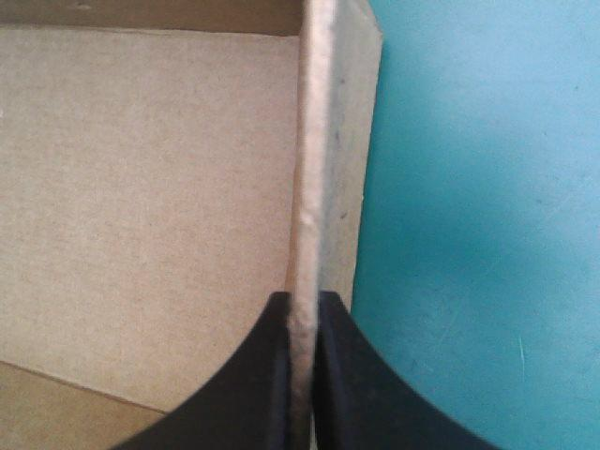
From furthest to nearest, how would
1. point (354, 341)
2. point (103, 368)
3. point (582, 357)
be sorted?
point (103, 368) > point (582, 357) > point (354, 341)

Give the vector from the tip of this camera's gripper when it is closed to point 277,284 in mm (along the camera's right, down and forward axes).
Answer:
(-10, 1, 65)

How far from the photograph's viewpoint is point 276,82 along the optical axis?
0.175 metres

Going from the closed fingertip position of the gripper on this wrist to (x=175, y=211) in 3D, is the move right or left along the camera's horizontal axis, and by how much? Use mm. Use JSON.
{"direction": "left", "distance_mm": 53}

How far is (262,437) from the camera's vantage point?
61 millimetres

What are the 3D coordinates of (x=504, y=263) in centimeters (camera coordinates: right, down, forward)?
(7.4, 2.2, 16.7)

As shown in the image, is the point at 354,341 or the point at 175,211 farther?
the point at 175,211

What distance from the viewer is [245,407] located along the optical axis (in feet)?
0.228

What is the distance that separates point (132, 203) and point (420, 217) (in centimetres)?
12.1

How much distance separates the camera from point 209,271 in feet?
0.641

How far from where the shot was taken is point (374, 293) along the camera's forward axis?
7.27 inches

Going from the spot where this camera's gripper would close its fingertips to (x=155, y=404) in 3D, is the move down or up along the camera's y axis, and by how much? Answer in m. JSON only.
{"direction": "down", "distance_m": 0.060}

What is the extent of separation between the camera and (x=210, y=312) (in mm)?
198

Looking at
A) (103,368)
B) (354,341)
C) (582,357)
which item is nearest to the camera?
(354,341)

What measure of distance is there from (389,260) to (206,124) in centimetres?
9.0

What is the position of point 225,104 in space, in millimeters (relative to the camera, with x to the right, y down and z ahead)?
(-29, -39, 182)

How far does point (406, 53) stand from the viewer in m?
0.172

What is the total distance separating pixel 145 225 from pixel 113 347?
0.203 feet

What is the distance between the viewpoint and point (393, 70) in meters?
0.174

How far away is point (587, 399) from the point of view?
0.534ft

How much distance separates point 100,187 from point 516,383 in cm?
18.5

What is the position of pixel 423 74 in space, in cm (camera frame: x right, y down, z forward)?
(4.6, -4.7, 17.1)

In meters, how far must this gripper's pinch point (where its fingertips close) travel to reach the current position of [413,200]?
0.076

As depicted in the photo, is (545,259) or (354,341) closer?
(354,341)

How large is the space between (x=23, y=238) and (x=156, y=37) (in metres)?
0.117

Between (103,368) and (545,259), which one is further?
(103,368)

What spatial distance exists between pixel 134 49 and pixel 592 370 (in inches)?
8.23
